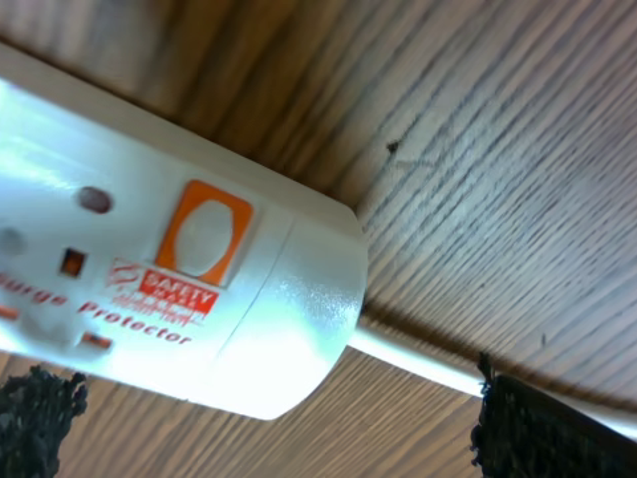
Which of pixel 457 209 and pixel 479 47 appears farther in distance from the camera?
pixel 457 209

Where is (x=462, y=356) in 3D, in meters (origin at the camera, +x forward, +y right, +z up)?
(0.163, 0.052, -0.043)

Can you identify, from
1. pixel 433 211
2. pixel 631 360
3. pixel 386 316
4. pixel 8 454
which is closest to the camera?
pixel 8 454

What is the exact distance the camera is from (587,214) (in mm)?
133

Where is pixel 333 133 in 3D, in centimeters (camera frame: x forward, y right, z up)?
(10.7, 0.3, 2.6)

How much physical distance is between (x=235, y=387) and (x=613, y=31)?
0.125 metres

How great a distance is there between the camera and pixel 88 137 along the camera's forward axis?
0.079m

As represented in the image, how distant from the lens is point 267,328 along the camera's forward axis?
0.345 feet

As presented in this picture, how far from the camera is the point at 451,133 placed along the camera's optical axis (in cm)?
11.2

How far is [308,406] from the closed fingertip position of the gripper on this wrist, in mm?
83

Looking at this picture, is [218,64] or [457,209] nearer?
[218,64]

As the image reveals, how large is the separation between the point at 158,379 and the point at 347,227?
0.210ft

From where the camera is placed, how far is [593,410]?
0.187 meters

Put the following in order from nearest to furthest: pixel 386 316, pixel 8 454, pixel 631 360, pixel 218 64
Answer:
pixel 8 454 < pixel 218 64 < pixel 386 316 < pixel 631 360

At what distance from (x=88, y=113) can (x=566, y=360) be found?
0.181 metres

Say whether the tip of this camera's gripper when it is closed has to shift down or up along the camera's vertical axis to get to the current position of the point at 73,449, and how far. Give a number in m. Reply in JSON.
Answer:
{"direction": "down", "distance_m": 0.053}

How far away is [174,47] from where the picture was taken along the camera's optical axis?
9.0 centimetres

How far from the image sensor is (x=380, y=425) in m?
0.184

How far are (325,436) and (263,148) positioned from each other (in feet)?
0.436

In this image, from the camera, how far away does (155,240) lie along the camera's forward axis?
0.293 ft

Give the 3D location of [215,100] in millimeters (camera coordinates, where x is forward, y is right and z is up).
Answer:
(98, -24, 32)

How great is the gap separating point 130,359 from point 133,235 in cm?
3.8

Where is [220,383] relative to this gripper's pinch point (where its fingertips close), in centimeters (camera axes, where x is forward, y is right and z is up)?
(2.0, -1.7, -0.4)

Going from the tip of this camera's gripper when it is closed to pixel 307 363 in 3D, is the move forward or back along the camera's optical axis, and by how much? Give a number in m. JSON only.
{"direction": "forward", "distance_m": 0.019}

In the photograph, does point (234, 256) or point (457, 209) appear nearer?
point (234, 256)

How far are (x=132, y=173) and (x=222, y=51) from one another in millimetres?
34

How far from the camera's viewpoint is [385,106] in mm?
105
